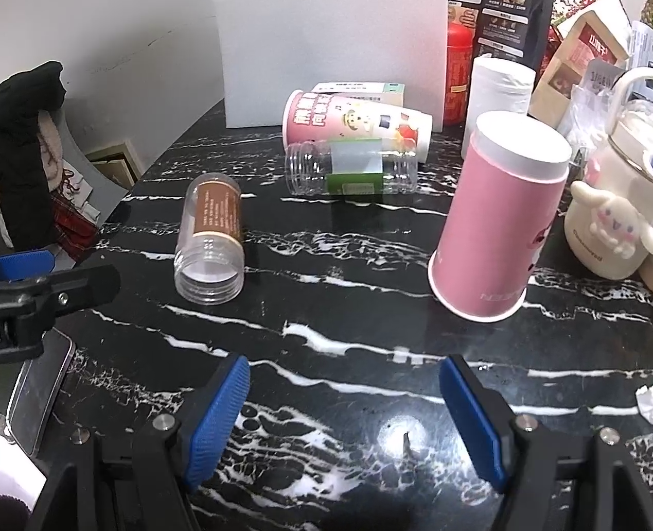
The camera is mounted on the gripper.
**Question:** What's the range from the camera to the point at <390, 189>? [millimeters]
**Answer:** Close to 307 millimeters.

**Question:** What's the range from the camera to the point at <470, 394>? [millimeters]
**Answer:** Close to 87 millimeters.

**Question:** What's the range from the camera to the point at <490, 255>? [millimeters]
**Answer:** Close to 181 millimeters.

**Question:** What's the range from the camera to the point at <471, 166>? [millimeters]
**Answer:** Close to 166 millimeters.

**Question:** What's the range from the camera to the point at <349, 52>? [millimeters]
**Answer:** Close to 360 millimeters.

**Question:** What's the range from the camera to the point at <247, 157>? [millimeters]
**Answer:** Close to 419 millimeters.

